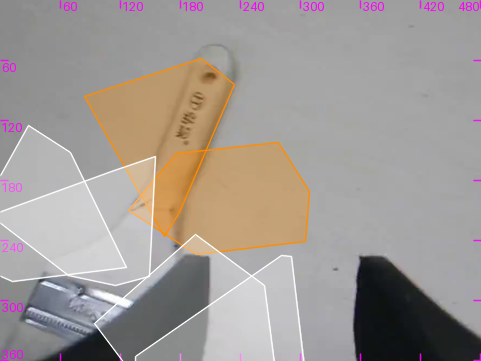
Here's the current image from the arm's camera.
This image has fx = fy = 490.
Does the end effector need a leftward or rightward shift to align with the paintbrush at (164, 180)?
Left
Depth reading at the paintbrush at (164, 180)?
11.4 inches
